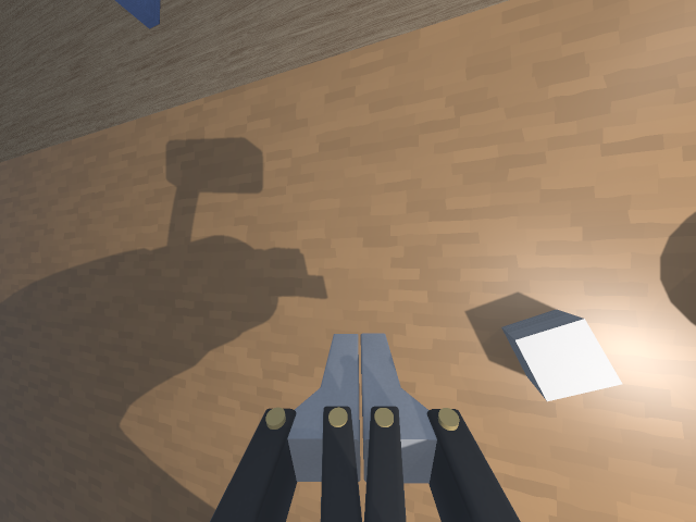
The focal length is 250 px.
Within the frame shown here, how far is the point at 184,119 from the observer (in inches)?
11.85

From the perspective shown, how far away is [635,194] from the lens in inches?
6.20

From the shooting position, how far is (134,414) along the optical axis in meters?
0.314

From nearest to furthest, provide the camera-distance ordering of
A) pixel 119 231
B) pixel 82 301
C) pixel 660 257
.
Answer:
pixel 660 257, pixel 119 231, pixel 82 301

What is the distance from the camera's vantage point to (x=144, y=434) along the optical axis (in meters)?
0.306

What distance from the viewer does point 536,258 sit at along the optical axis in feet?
0.572

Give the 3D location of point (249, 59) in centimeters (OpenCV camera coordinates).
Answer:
(-54.6, -111.9, 139.5)

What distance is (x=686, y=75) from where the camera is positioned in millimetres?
151

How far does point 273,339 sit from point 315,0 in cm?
171.6

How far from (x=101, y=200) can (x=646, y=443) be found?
0.596 meters

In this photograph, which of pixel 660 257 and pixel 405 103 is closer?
pixel 660 257

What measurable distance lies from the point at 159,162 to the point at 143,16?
2234 millimetres

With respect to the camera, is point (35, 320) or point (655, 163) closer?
point (655, 163)

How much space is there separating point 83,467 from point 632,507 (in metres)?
0.587

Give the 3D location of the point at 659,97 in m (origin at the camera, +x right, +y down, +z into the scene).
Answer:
(0.192, -0.101, 0.155)

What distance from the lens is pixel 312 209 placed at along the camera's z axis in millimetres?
237

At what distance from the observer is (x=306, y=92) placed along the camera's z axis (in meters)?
0.243
